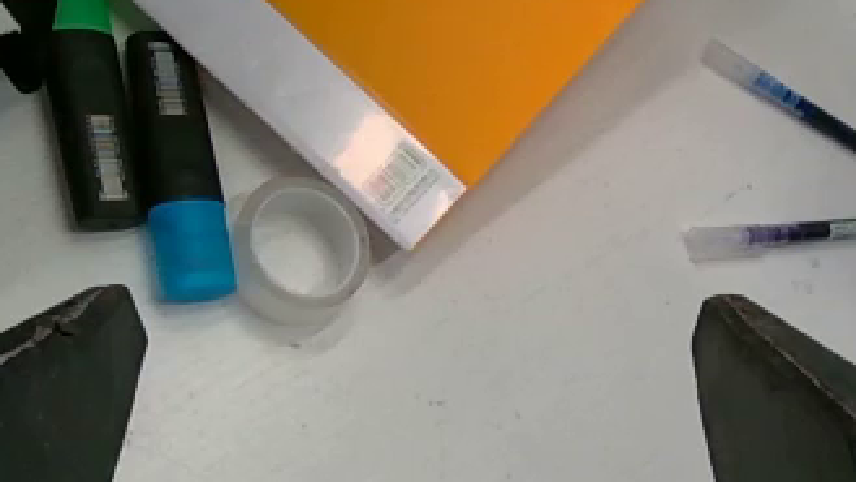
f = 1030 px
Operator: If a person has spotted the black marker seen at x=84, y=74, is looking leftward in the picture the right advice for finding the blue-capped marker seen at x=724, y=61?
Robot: no
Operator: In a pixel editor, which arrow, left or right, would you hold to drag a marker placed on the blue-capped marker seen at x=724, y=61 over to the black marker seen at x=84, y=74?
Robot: left
